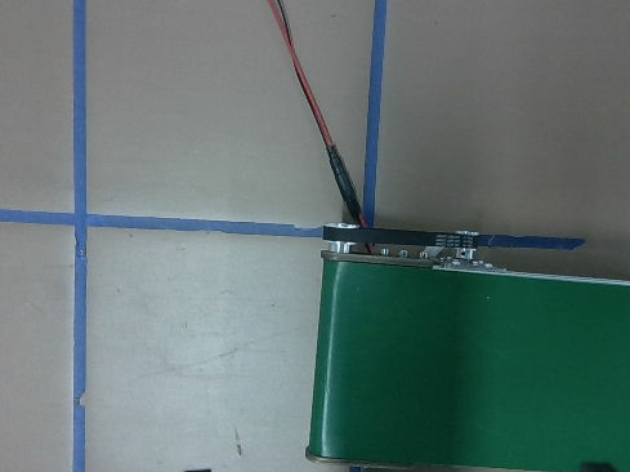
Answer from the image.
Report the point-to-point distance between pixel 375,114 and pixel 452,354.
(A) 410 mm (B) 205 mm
(B) 205 mm
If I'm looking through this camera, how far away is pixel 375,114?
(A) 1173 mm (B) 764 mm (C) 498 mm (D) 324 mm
(C) 498 mm
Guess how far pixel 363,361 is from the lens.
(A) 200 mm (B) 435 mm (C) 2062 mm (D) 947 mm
(B) 435 mm
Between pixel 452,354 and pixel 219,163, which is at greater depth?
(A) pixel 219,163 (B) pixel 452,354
(A) pixel 219,163
